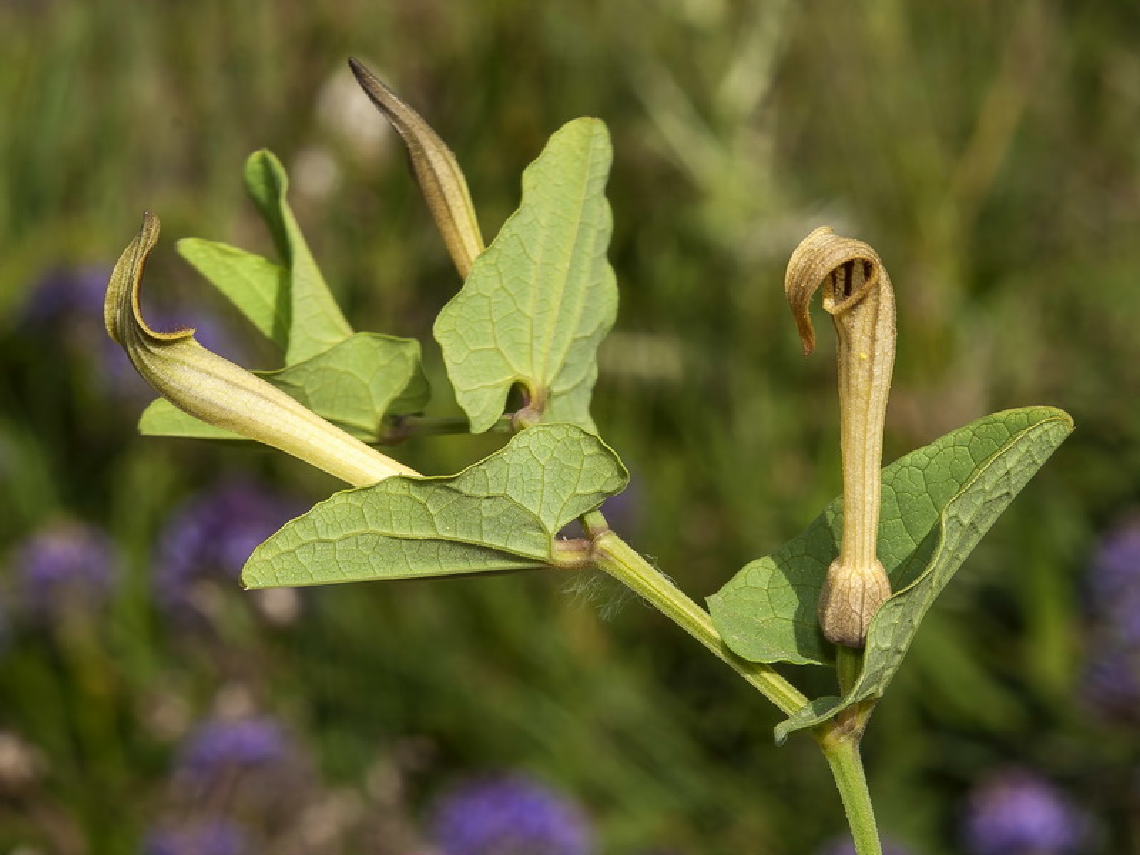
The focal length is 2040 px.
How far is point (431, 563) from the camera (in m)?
0.164
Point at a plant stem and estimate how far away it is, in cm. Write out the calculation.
Location: (681, 610)
Opposite edges: (584, 522), (801, 707)
Span in pixels = √((801 - 584)² + (707 - 522)²) = 285 px
True span ≈ 2.3 cm
Depth = focal length × true span / span in pixels = 2040 × 2.3 / 285 = 16.5 cm
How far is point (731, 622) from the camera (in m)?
0.172
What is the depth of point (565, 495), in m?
0.165
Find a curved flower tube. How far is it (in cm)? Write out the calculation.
Location: (858, 412)
Opposite edges: (844, 238), (861, 646)
Span in pixels = √((861 - 844)² + (646 - 238)²) = 408 px
True span ≈ 3.2 cm
Depth = focal length × true span / span in pixels = 2040 × 3.2 / 408 = 16.0 cm
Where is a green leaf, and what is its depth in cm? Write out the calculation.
Location: (448, 516)
Opposite edges: (242, 573), (624, 470)
Span in pixels = √((624 - 242)² + (573 - 470)²) = 396 px
True span ≈ 3.1 cm
Depth = focal length × true span / span in pixels = 2040 × 3.1 / 396 = 16.0 cm
